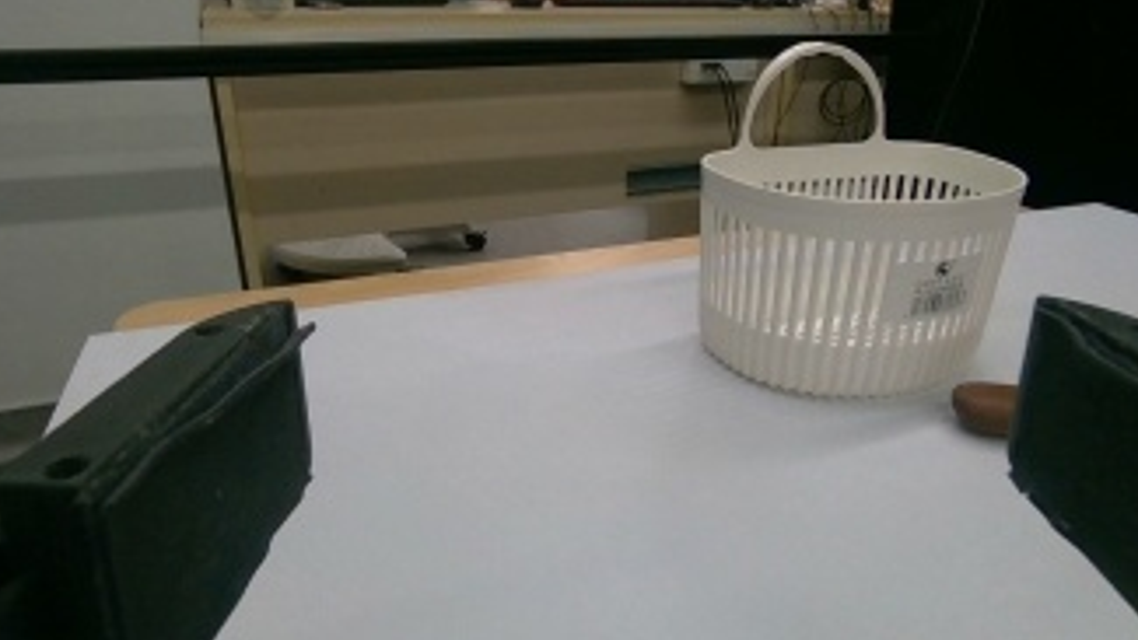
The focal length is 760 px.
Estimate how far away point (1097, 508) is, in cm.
7.8
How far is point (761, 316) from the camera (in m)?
0.362
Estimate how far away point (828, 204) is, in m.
0.323
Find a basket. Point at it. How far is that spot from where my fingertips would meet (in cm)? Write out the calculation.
Where the fingertips would meet: pixel (640, 334), depth ≈ 11.4 cm
Basket: pixel (856, 232), depth ≈ 32.5 cm
Forward = object depth − fingertip depth = 32.5 − 11.4 = 21.1 cm
Right of the fingertips ≈ 11.0 cm
Down from the fingertips ≈ -3.0 cm
Total distance = √(forward² + right² + down²) = √(21.1² + 11.0² + (-3.0)²) = 24.0 cm
